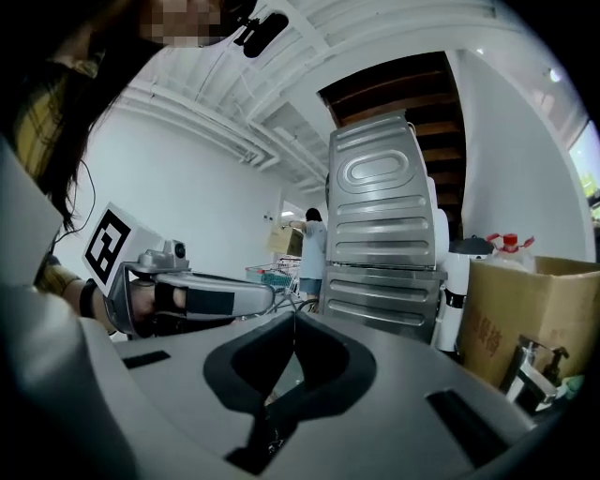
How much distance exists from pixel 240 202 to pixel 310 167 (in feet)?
3.76

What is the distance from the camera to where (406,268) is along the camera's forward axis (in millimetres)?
454

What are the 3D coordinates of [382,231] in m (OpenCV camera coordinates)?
(0.343, -0.044, 0.530)

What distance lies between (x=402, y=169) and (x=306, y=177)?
2.23 metres

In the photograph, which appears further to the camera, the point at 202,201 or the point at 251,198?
the point at 251,198

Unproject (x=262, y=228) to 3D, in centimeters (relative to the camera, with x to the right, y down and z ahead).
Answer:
(-53.9, -20.2, 207.2)

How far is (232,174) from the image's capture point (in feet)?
5.61

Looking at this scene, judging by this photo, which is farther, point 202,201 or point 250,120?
point 202,201

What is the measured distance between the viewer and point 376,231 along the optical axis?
547 millimetres

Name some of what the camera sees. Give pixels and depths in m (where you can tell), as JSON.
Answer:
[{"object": "tall ribbed metal appliance", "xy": [383, 233], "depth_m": 0.526}, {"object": "large cardboard box", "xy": [524, 314]}]

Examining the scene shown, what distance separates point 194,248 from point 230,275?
545mm

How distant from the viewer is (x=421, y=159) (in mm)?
445

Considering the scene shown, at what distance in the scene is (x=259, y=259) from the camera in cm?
201.1

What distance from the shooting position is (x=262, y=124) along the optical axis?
1416mm

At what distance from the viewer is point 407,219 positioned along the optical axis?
1.550 ft

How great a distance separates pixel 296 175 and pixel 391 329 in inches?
104.95

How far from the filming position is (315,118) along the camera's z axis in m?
1.20

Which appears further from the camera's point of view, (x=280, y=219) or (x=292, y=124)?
(x=280, y=219)
